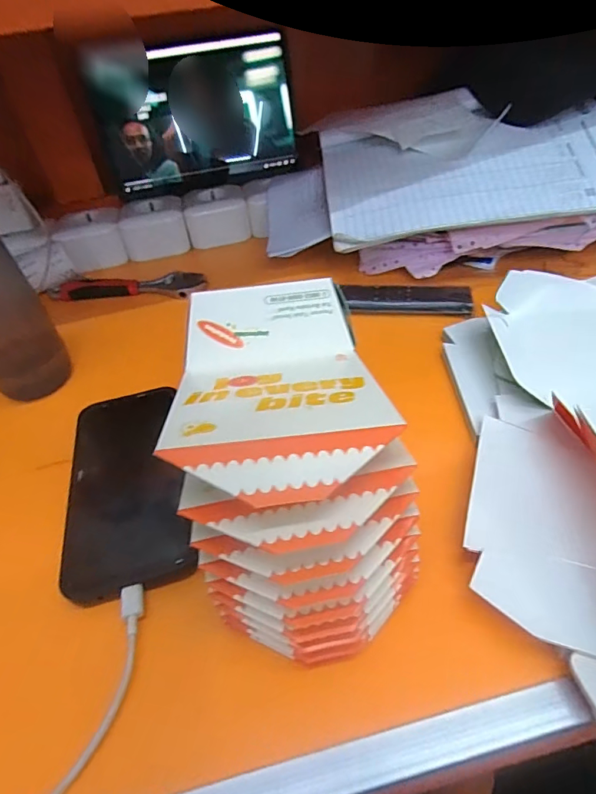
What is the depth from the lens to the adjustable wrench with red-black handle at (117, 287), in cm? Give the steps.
Edges: (49, 289), (207, 283)
True size parallel to the image plane ~ 18.4 cm
Apparent size = sqrt((207 - 49)**2 + (289 - 283)**2) = 158 px
Focal length ~ 460 px
Distance from the camera = focal length * true size / apparent size = 460 * 18.4 / 158 = 53.6 cm
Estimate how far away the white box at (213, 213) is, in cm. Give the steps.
Edges: (185, 223), (248, 211)
True size parallel to the image plane ~ 8.5 cm
Apparent size = sqrt((248 - 185)**2 + (223 - 211)**2) = 64 px
Distance from the camera = focal length * true size / apparent size = 460 * 8.5 / 64 = 61.1 cm
